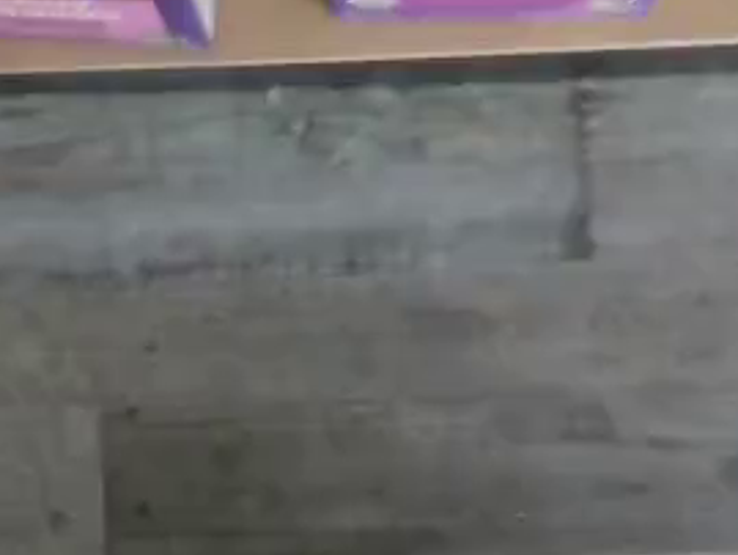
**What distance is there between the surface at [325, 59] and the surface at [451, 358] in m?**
0.154 m.

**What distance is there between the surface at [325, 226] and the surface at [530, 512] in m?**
0.170 m.

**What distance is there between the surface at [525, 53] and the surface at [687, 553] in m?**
0.243 m.

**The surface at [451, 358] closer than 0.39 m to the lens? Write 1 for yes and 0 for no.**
0

